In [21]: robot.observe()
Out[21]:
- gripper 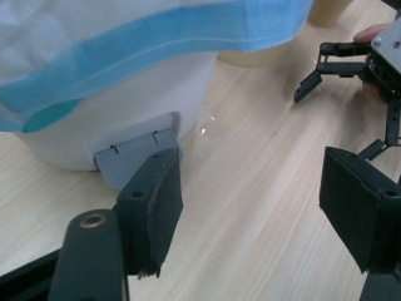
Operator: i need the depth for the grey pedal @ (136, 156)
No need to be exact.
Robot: roughly 0.23 m
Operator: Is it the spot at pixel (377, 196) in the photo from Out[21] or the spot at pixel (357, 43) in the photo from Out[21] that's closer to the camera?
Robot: the spot at pixel (377, 196) in the photo from Out[21]
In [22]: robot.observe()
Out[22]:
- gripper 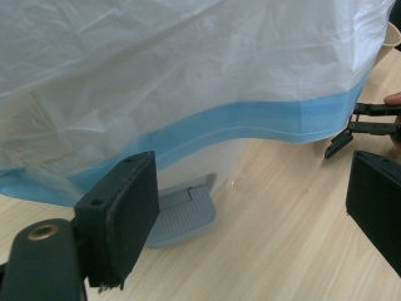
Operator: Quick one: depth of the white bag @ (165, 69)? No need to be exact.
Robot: roughly 0.09 m
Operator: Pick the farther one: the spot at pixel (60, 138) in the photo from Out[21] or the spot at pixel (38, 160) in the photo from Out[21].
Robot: the spot at pixel (38, 160) in the photo from Out[21]
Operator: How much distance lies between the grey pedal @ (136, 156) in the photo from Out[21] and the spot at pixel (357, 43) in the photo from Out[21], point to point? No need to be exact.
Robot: roughly 0.25 m
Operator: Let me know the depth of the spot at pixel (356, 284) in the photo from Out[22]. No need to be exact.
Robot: roughly 0.25 m
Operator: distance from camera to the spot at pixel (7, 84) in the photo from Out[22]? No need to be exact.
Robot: roughly 0.08 m
